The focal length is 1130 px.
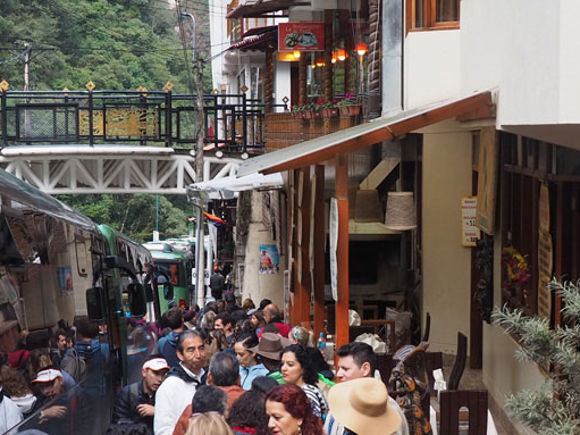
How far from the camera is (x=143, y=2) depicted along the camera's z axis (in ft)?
214

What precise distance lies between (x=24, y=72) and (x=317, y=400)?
1765 inches

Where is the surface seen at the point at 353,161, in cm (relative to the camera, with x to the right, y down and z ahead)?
(99, -87, 1778)

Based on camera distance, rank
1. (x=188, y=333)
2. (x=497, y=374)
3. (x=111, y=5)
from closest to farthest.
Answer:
1. (x=188, y=333)
2. (x=497, y=374)
3. (x=111, y=5)

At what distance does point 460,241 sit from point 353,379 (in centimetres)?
1109

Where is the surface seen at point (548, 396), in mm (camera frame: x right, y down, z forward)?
(998, 694, 4432)

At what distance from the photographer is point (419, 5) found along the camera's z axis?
15.9 meters

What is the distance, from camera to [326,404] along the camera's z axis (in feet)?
24.7

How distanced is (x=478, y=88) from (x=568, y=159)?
3.69 ft

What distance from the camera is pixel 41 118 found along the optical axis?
29083 millimetres

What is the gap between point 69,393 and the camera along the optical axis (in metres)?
8.93

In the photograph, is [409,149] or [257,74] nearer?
[409,149]

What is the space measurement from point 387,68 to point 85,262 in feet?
19.0

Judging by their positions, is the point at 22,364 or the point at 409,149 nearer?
the point at 22,364

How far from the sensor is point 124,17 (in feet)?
201

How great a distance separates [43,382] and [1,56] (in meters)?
45.1

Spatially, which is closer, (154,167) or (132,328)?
(132,328)

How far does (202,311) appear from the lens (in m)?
19.1

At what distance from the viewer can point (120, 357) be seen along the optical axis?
16.5 meters

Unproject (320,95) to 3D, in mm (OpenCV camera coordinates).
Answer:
(737, -2963, 27674)

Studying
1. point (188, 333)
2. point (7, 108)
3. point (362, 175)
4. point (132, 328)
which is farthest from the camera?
point (7, 108)

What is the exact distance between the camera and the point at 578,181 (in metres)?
11.1

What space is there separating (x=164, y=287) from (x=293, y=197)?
17537mm
